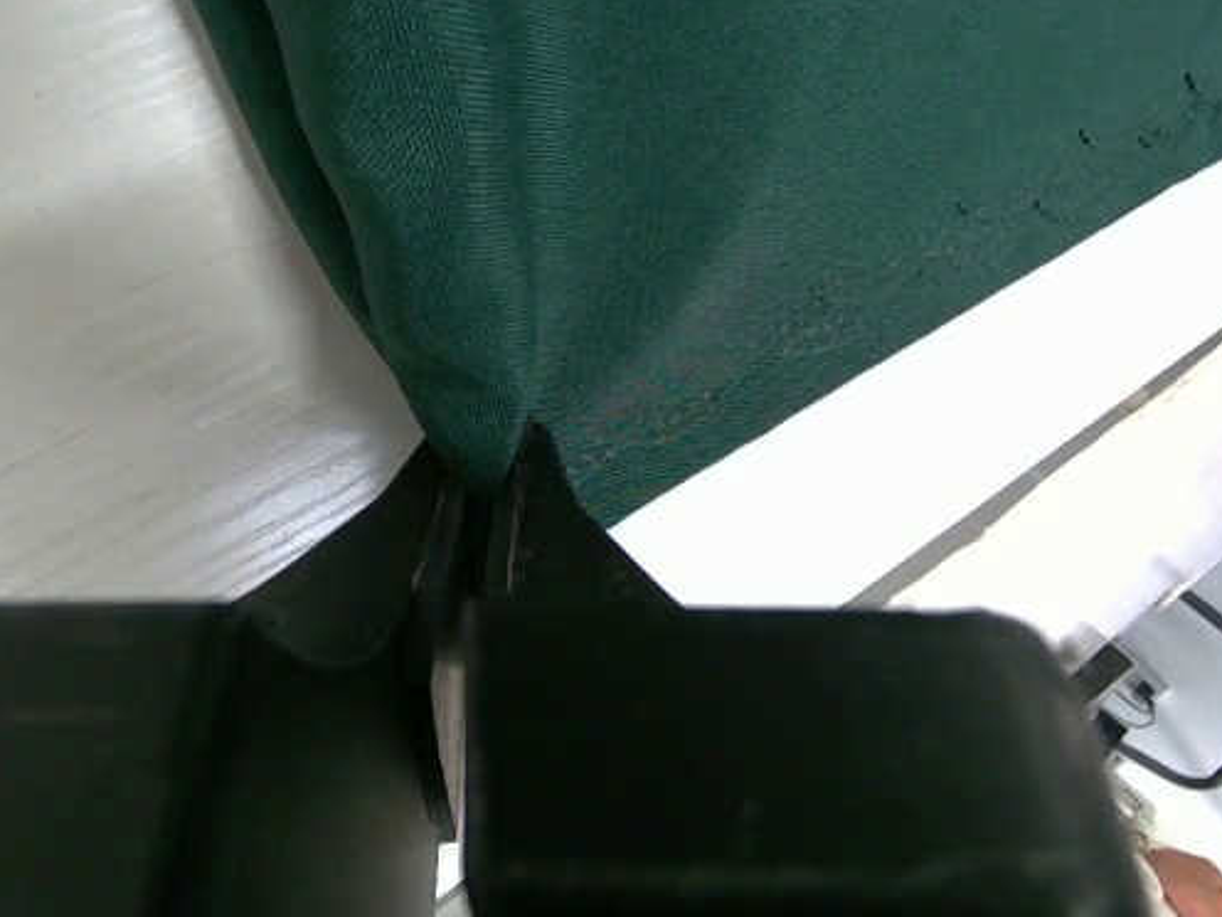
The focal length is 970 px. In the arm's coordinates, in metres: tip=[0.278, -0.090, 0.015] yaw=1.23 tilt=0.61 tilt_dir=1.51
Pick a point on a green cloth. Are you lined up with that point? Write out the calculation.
Green cloth: pixel (671, 67)
Spot straight below the gripper: (472, 419)
Offset right in the picture ≈ 0.032 m
Offset up in the picture ≈ 0.052 m
Picture right, in the arm's axes = (cos(yaw), sin(yaw)) = (cos(1.23), sin(1.23)) = (0.334, 0.942)
Picture up, in the arm's axes = (-sin(yaw), cos(yaw)) = (-0.942, 0.334)
Move = offset right × picture right + offset up × picture up = 0.032 × (0.334, 0.942) + 0.052 × (-0.942, 0.334) = (-0.038, 0.048) m
Target = tip + move = (0.278, -0.090) + (-0.038, 0.048) = (0.240, -0.042) m
Distance to move = √((-0.038)² + 0.048²) = 0.061 m
Lined up (within 0.02 m)? 0.061 ≥ 0.02, so no
